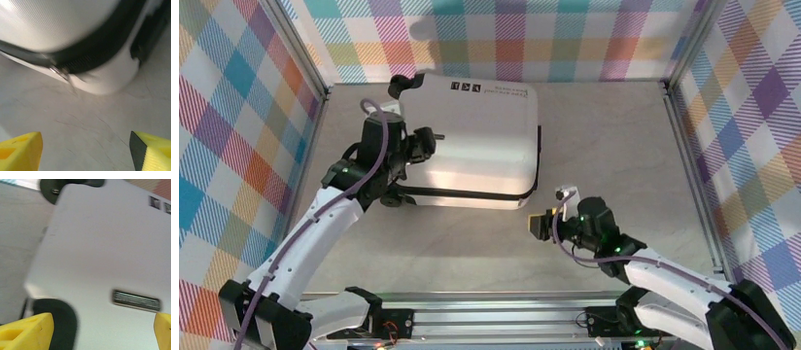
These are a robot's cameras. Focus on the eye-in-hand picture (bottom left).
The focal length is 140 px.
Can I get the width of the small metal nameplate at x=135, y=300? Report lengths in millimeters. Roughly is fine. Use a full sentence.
A gripper closing on the small metal nameplate at x=135, y=300 needs an opening of about 14 mm.

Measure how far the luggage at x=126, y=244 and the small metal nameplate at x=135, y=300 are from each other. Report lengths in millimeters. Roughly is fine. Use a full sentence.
As the crow flies, the luggage at x=126, y=244 to the small metal nameplate at x=135, y=300 is 67 mm.

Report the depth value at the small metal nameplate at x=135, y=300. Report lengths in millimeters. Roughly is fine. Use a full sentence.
From where the picture was taken, the small metal nameplate at x=135, y=300 is about 142 mm away.

